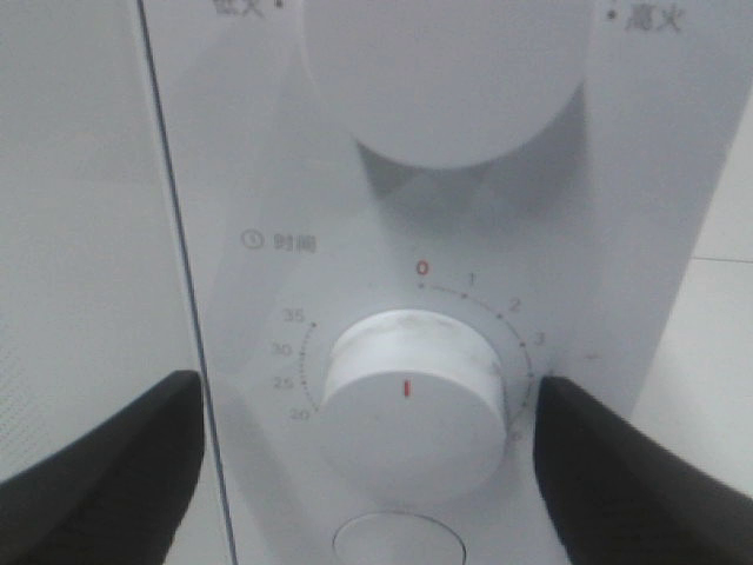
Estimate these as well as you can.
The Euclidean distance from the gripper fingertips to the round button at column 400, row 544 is 2.1 inches.
